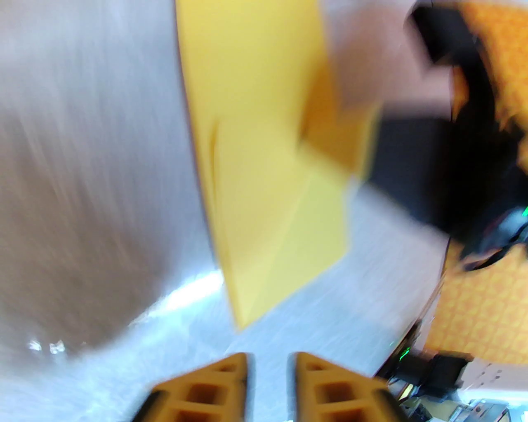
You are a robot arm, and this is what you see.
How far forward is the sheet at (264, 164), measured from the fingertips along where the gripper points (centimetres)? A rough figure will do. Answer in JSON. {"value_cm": 6}
